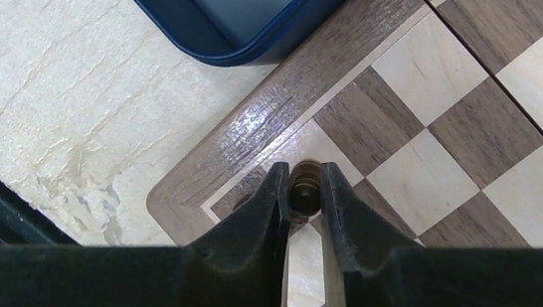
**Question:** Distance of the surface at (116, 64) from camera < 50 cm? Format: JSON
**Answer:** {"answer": true}

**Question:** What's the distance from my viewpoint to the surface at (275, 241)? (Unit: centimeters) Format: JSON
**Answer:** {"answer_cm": 8.4}

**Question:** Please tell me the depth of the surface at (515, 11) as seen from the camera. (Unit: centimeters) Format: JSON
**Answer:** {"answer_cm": 13.6}

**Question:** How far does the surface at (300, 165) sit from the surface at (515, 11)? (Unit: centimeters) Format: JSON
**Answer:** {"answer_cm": 9.2}

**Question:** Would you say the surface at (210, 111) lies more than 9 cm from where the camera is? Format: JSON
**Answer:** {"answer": true}

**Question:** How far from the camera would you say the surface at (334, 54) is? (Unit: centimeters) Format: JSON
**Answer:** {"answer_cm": 15.7}

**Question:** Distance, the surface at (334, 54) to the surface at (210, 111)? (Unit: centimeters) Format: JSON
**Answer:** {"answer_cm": 7.2}

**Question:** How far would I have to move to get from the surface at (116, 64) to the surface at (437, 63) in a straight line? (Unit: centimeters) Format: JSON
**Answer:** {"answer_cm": 14.9}

